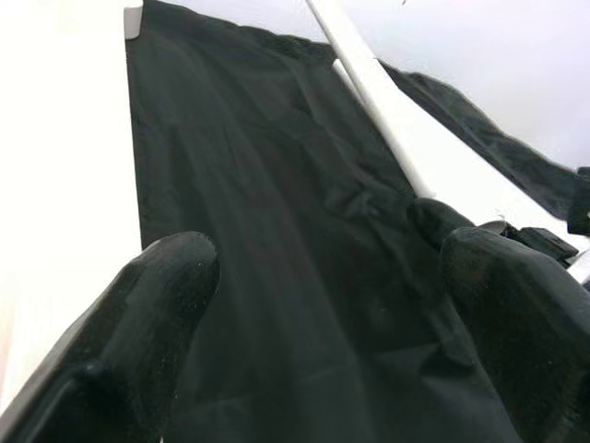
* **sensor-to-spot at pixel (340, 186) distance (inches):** 12.4
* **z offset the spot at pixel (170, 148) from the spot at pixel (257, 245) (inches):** 1.7
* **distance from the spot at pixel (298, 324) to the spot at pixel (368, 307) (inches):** 2.0
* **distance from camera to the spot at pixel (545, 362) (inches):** 2.4
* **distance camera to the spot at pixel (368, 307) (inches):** 8.9
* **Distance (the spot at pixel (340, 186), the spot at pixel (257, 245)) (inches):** 4.3
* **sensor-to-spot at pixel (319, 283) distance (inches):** 9.0
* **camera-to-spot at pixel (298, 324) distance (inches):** 7.9
